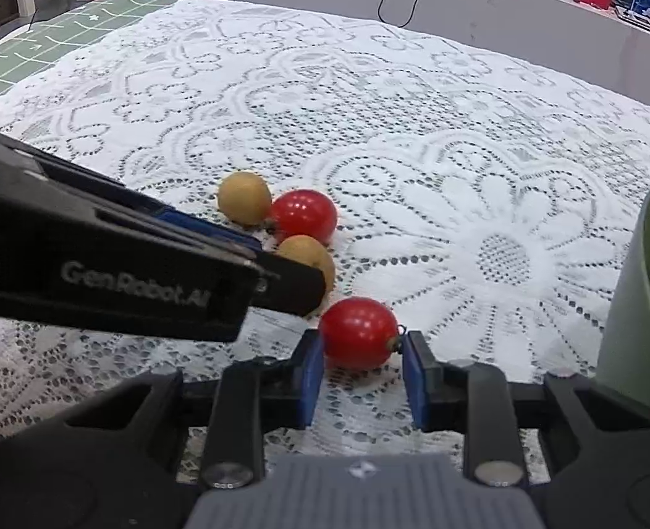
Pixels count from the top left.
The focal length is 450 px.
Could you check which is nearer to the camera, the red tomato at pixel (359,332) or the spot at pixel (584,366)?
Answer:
the red tomato at pixel (359,332)
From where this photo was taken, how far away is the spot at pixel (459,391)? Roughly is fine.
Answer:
10 cm
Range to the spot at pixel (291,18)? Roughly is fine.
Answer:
47 cm
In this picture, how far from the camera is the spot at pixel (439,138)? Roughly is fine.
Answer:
30 cm
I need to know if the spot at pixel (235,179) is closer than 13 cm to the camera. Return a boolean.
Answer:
false
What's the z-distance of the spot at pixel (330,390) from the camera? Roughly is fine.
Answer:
17 cm
